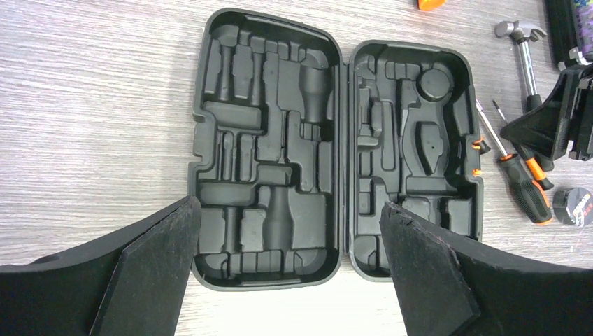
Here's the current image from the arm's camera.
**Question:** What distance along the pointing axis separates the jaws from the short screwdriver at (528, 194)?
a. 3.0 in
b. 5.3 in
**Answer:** b.

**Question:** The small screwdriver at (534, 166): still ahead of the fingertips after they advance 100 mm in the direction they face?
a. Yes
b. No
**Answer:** a.

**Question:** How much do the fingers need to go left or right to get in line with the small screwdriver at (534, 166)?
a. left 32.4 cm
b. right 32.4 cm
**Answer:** b.

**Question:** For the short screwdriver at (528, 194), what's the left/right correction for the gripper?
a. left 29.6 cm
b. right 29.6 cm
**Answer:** b.

